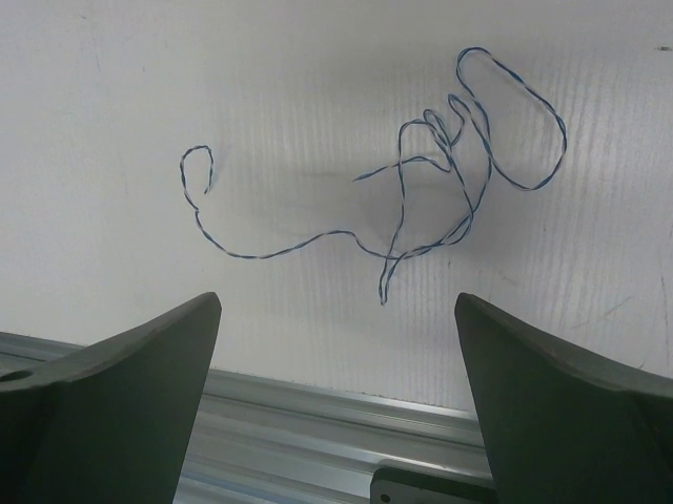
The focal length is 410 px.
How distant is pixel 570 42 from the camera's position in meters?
0.168

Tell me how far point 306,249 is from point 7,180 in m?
0.237

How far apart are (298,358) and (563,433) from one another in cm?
19.3

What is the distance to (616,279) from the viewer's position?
0.611ft

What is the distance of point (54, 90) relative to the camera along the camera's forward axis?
0.261m

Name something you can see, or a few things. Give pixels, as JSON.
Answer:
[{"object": "dark blue-and-white twisted cable", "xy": [442, 189]}]

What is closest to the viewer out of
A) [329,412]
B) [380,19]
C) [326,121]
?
[380,19]

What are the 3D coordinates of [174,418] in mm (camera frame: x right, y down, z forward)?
(-44, 44, 111)

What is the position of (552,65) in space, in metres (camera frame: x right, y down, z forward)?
(0.091, -0.081, 0.172)

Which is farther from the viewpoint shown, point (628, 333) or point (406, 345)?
point (406, 345)

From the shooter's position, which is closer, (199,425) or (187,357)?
(187,357)

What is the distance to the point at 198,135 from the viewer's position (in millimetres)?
236

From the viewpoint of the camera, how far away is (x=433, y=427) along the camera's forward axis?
0.789 ft

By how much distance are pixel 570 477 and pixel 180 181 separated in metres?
0.238

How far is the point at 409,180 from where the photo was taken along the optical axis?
0.204 m

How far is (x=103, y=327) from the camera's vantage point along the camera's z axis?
0.306m

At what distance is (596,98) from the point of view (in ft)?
0.557
